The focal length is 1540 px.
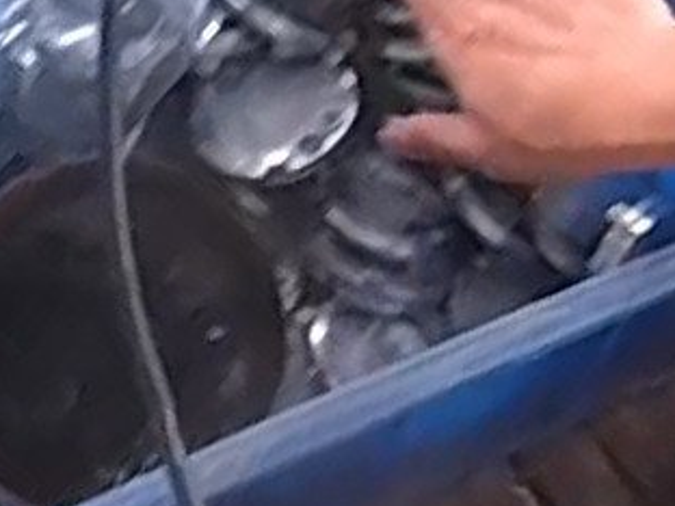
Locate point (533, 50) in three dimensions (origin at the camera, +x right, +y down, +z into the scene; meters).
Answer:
(0.074, -0.078, 0.601)

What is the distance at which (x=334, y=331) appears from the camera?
0.680 metres

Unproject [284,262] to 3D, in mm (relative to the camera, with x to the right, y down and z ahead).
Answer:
(-24, 4, 710)

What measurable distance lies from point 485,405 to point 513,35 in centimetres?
14.8

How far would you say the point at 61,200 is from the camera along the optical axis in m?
0.638

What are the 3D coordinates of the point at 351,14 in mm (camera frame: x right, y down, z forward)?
(7, -112, 724)

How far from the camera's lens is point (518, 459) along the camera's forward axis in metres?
0.706

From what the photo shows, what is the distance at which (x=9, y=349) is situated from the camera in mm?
657

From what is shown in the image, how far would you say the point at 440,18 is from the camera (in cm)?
64.3

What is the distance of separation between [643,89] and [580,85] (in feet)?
0.090

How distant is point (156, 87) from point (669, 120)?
222mm

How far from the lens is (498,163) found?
2.063 ft

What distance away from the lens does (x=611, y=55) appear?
0.570m

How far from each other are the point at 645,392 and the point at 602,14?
19.7cm

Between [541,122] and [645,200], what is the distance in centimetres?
12.6

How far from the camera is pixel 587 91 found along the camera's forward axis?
1.878 ft

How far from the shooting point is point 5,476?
0.627 metres

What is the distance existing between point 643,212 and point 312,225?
0.475 feet
